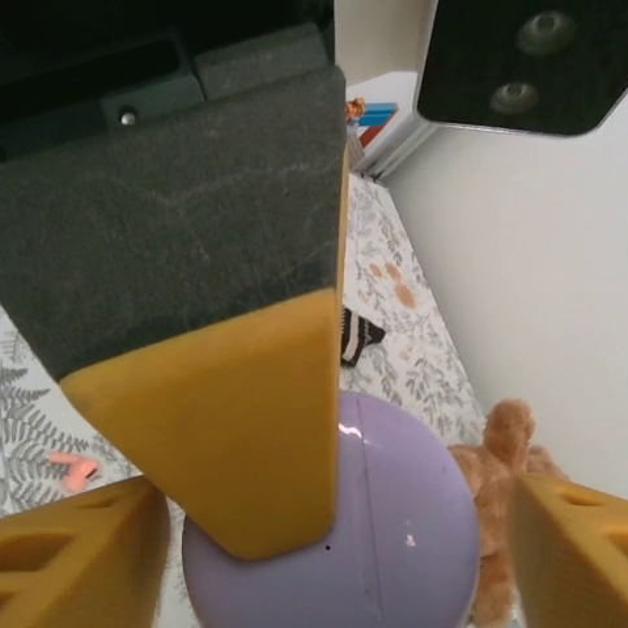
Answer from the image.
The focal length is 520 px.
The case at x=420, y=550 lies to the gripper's right.
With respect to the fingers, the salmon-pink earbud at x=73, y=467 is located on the left.
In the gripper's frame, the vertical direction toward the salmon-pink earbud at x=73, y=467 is down.
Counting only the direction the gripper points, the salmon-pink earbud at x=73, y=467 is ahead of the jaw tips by 17.6 centimetres.
